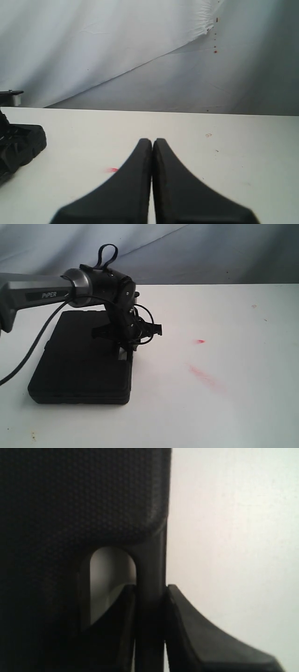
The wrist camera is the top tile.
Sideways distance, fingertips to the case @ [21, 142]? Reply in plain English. From here, 250 millimeters to the left.
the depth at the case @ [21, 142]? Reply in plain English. It's 457 millimeters away.
